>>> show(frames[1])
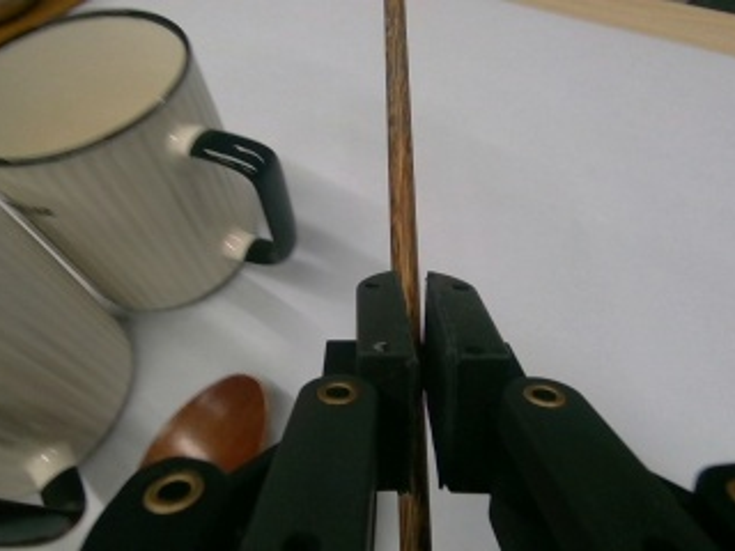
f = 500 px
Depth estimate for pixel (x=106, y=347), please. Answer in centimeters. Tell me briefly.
19.3 centimetres.
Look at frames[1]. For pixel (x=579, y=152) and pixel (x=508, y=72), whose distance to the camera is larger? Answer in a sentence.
That's pixel (x=508, y=72).
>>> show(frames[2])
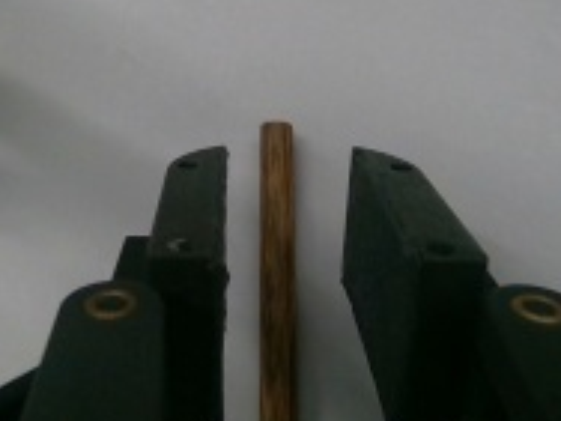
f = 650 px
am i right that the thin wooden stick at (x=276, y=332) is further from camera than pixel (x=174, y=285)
yep
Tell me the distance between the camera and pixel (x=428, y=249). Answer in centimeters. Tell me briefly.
Around 7.4 centimetres.
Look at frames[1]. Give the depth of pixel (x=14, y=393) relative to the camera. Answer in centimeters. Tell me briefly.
About 14.8 centimetres.
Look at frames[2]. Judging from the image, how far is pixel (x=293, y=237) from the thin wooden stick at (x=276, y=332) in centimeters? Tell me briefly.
approx 2.0 centimetres
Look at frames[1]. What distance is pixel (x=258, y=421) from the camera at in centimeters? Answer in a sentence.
I'd estimate 18.1 centimetres.
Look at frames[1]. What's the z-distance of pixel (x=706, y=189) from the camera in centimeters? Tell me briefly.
Maybe 24.2 centimetres.
